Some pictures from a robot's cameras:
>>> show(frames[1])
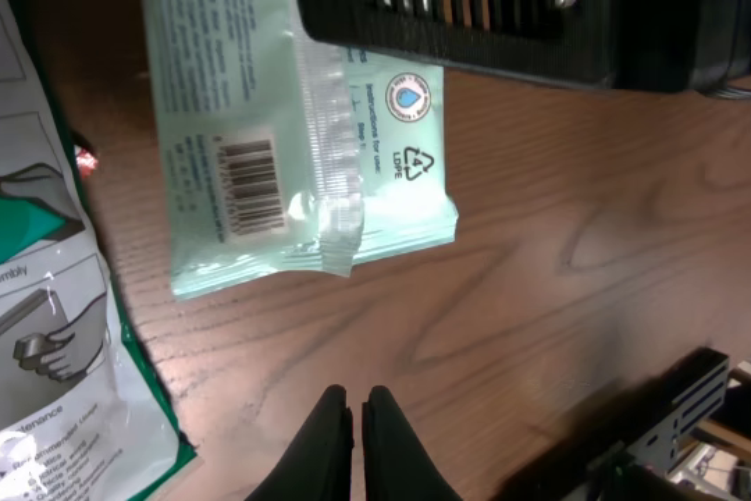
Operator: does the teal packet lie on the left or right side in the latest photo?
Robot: left
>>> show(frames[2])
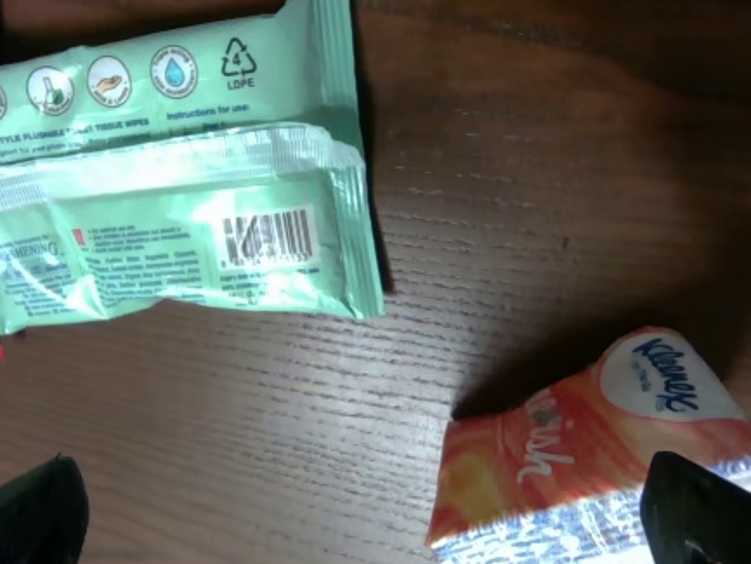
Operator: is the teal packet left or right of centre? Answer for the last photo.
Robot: left
